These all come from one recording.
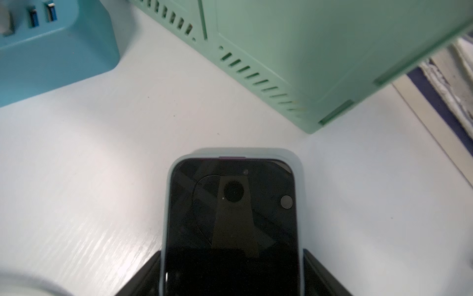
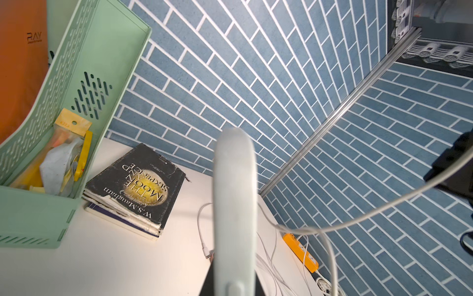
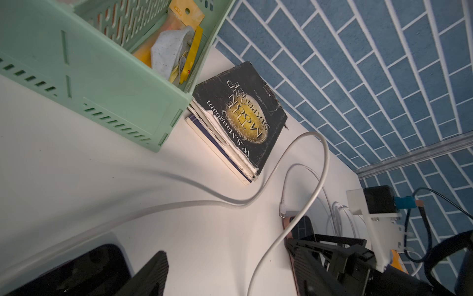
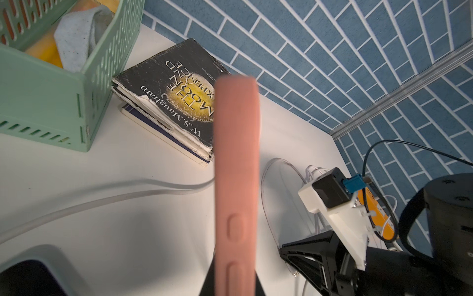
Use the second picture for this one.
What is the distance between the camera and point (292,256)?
~644 mm
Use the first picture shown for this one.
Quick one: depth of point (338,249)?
~98 mm
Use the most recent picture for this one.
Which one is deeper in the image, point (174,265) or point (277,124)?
point (277,124)
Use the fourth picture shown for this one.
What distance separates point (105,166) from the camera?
~175 mm
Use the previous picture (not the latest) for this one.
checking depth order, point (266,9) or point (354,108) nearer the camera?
point (266,9)
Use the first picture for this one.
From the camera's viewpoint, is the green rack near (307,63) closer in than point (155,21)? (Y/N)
Y
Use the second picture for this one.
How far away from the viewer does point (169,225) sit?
~367 mm
